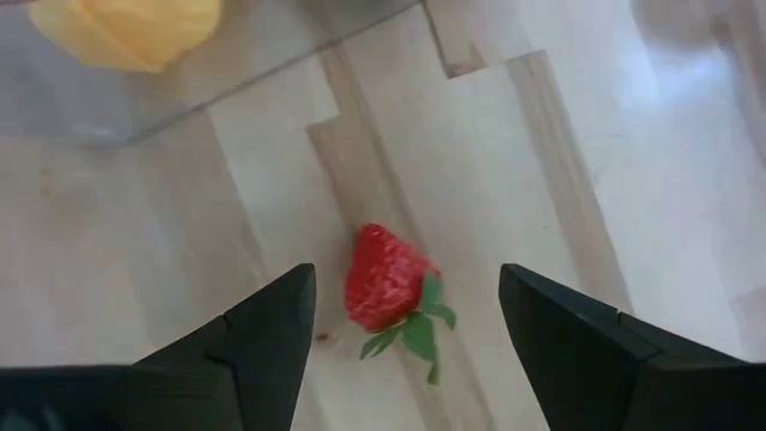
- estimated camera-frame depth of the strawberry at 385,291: 5 inches
